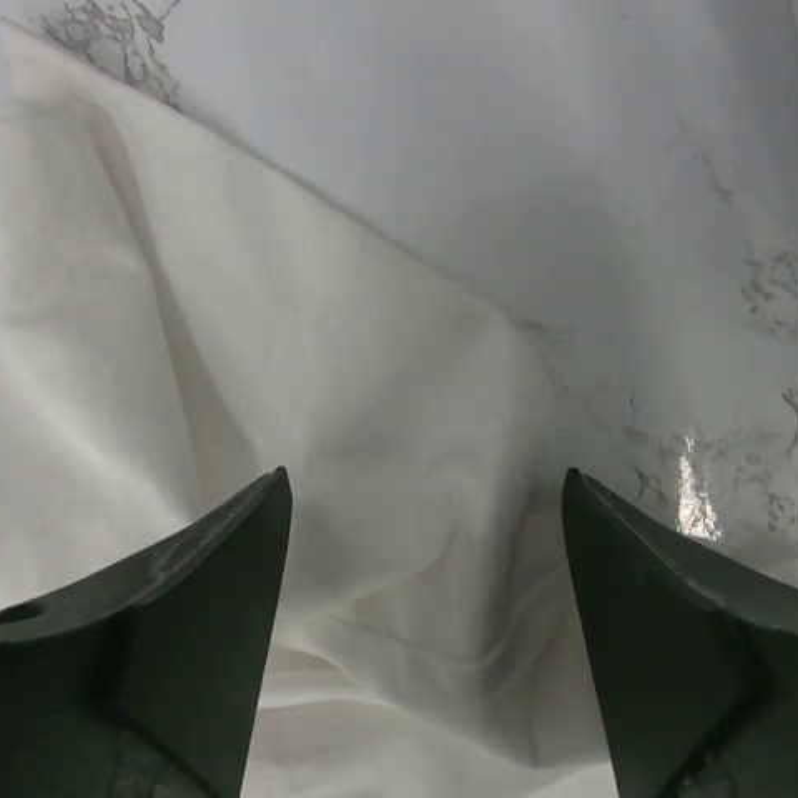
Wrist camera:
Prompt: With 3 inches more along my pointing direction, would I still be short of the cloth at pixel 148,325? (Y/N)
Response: N

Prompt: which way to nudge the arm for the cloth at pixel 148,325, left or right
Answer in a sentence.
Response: It's left for the cloth at pixel 148,325.

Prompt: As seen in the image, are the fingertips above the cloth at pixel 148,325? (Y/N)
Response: N.

